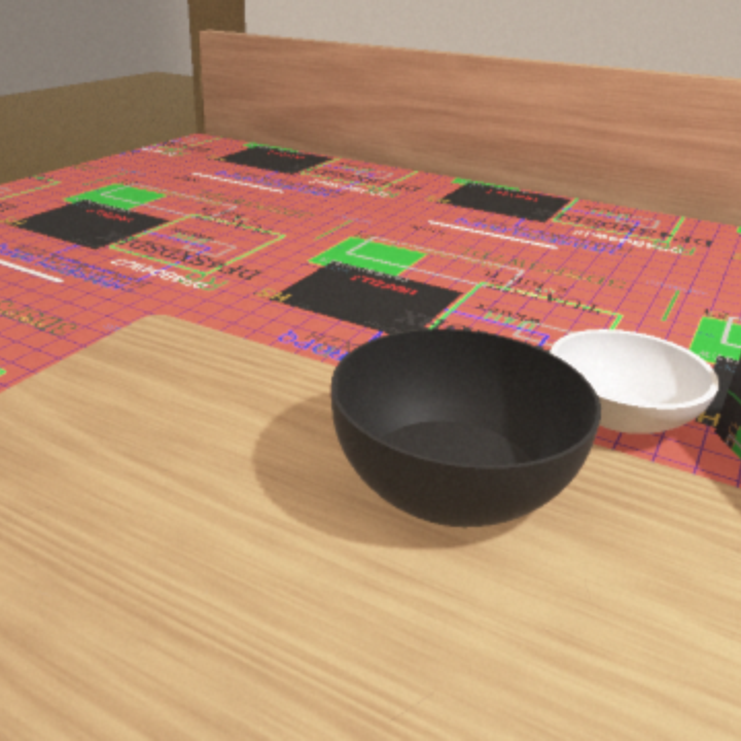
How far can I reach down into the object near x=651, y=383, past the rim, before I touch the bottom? Approximately 3 cm
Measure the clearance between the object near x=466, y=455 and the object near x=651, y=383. Approximately 1 cm
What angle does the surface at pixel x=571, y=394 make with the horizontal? Approximately 84°
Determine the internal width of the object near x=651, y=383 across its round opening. Approximately 7 cm
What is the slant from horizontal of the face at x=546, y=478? Approximately 84°
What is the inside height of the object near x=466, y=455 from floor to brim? Approximately 4 cm
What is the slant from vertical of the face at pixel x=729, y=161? Approximately 0°
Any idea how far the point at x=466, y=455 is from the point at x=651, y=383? Approximately 12 cm
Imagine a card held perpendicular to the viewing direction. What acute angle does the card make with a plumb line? Approximately 30°
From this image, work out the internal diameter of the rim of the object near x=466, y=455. Approximately 11 cm
